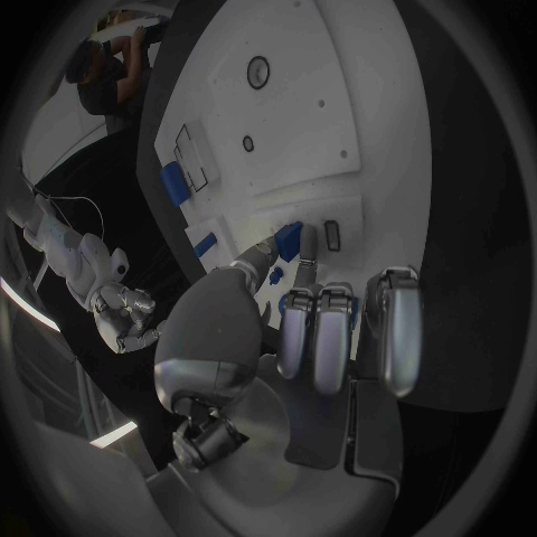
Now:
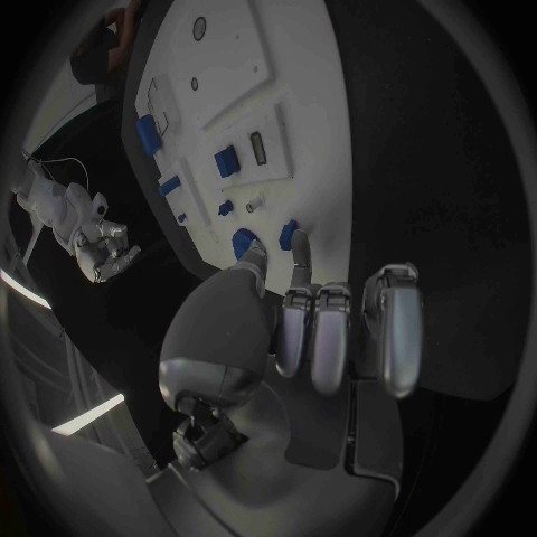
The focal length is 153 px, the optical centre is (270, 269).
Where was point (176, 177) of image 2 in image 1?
[211, 235]
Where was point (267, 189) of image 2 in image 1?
[331, 269]
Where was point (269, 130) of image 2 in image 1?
[349, 223]
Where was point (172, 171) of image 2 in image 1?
[206, 228]
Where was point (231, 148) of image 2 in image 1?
[298, 229]
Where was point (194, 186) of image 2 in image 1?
[233, 246]
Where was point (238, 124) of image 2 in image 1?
[311, 207]
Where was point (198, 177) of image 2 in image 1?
[240, 238]
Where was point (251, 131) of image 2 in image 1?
[326, 218]
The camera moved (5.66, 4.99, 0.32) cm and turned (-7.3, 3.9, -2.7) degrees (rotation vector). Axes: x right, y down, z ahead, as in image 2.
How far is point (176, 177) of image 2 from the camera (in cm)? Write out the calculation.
Match in image 1: (211, 235)
Lens distortion: too large to triangulate
Depth by eye ≈ 21.7 cm
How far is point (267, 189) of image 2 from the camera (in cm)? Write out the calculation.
Match in image 1: (331, 269)
Lens distortion: too large to triangulate
Depth by eye ≈ 15.3 cm
